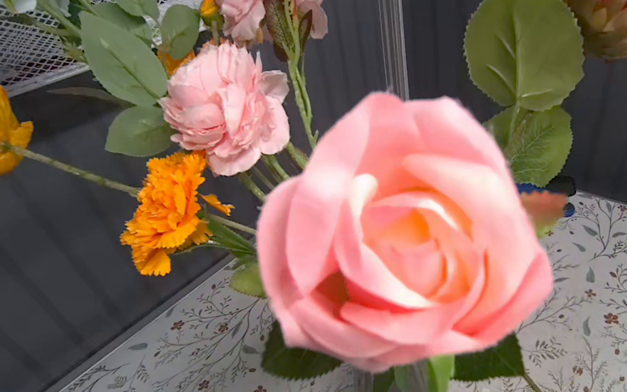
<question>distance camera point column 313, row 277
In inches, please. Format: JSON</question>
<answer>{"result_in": 2.9}</answer>
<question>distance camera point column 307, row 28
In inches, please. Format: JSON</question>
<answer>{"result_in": 12.2}</answer>
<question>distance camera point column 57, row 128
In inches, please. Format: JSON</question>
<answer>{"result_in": 22.9}</answer>
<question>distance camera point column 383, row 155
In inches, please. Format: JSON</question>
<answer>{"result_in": 3.2}</answer>
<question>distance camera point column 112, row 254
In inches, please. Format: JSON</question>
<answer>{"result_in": 26.2}</answer>
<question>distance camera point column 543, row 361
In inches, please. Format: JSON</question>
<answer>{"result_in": 17.5}</answer>
